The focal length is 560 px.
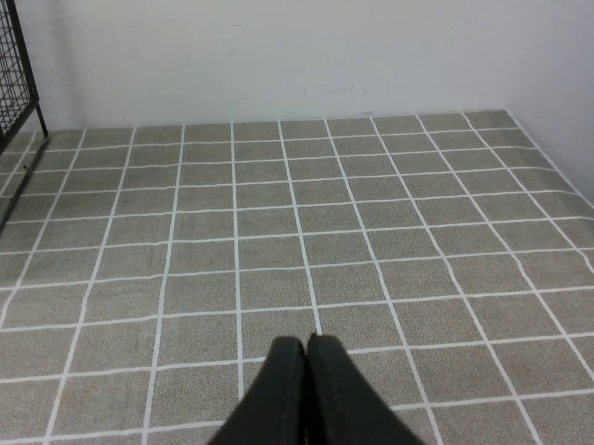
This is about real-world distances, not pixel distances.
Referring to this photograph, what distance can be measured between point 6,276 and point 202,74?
26.7 centimetres

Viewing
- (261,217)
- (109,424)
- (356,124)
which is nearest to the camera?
(109,424)

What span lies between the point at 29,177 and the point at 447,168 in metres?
0.369

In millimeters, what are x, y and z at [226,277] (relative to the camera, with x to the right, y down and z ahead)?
(-49, 38, 389)

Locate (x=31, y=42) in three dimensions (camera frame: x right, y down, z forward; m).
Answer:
(-0.241, -0.164, 0.506)

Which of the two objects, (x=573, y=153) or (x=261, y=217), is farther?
(x=573, y=153)

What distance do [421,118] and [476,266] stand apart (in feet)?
0.762

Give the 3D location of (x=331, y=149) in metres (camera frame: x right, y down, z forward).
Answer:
(0.033, -0.070, 0.535)

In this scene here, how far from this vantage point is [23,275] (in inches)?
15.08

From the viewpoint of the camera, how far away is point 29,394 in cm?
30.7

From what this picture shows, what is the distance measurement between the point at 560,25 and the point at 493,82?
78 mm

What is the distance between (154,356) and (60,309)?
77mm

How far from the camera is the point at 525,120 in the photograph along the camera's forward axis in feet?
2.021

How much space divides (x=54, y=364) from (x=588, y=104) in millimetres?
571

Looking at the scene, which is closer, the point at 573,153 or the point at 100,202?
the point at 100,202

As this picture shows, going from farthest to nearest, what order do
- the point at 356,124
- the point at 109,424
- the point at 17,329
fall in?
1. the point at 356,124
2. the point at 17,329
3. the point at 109,424

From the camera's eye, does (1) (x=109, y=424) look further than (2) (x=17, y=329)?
No

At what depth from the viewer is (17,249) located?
0.406m

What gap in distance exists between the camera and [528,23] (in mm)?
552

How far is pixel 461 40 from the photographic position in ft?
1.826

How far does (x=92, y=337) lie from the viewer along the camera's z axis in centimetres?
34.2

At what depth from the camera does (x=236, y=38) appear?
52.7 centimetres

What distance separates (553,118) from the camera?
0.617 metres
